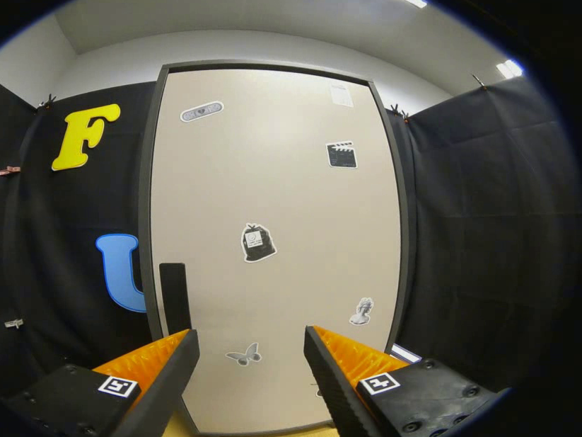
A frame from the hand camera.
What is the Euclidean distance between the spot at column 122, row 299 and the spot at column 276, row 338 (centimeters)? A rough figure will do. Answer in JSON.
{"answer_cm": 57}
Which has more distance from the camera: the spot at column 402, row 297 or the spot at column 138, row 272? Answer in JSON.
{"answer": "spot at column 138, row 272"}
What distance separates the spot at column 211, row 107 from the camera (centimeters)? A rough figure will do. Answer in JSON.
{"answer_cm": 25}
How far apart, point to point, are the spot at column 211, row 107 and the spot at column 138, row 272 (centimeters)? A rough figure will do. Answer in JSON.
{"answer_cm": 59}
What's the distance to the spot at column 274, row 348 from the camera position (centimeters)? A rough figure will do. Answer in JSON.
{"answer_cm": 25}
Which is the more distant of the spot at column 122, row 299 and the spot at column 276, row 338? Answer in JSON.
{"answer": "spot at column 122, row 299"}
